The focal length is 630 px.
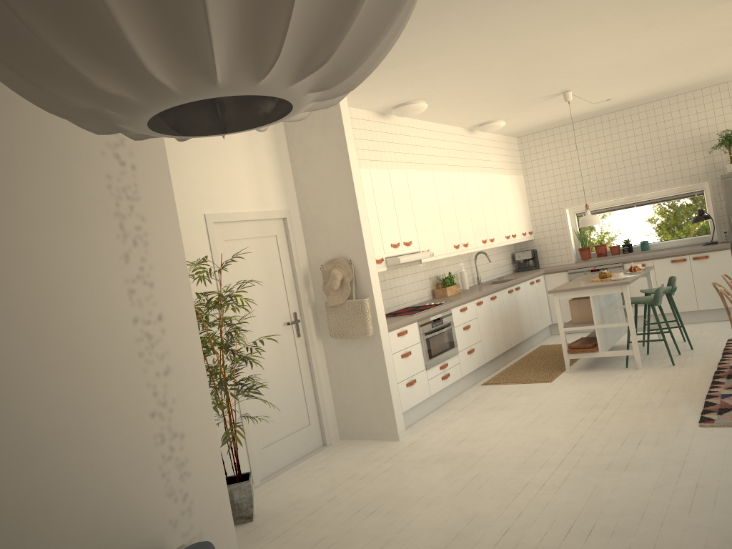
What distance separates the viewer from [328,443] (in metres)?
5.37

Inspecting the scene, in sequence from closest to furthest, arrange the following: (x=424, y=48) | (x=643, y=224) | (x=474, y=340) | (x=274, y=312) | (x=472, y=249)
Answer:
(x=424, y=48) < (x=274, y=312) < (x=474, y=340) < (x=472, y=249) < (x=643, y=224)

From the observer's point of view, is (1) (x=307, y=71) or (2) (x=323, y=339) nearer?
(1) (x=307, y=71)

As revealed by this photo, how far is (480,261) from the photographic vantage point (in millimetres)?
8517

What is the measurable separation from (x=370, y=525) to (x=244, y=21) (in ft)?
11.6

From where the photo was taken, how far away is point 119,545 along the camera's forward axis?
6.00ft

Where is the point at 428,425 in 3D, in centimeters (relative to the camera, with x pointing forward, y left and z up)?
(547, -54, -134)

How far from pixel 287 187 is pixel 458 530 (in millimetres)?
3133

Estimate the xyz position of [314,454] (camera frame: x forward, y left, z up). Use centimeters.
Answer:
(521, 42, -152)

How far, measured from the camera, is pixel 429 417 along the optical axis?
18.8 feet

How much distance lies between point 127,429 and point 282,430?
3.20 meters

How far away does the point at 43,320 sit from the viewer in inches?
68.4

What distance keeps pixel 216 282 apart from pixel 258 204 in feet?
2.67

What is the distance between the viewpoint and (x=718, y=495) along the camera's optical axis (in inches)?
128

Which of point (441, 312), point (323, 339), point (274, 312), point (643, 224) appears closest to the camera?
point (274, 312)

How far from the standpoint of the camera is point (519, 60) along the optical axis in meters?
5.22

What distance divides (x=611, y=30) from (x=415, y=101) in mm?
1829

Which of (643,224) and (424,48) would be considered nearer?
(424,48)

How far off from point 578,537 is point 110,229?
8.40 feet

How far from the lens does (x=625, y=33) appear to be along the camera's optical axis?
196 inches

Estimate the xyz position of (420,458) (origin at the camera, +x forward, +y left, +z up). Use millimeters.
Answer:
(4641, -400, -1382)

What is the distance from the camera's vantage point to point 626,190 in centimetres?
867

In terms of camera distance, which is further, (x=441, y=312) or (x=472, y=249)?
(x=472, y=249)
